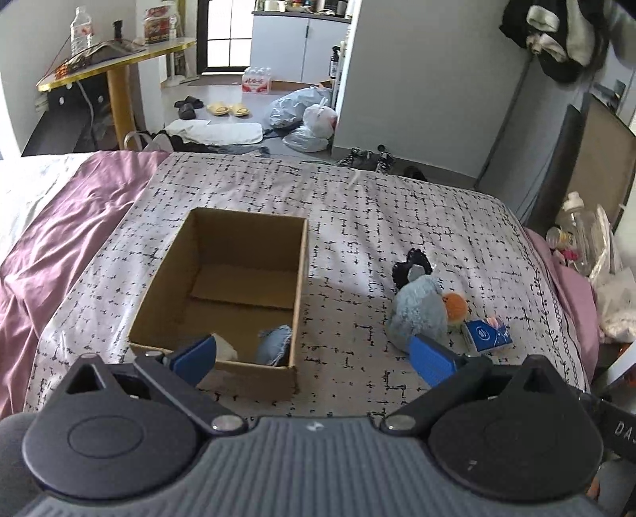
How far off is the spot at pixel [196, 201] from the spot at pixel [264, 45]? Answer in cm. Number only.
221.9
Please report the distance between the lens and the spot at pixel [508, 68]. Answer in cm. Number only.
97.5
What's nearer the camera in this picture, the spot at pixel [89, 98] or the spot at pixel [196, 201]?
spot at pixel [196, 201]
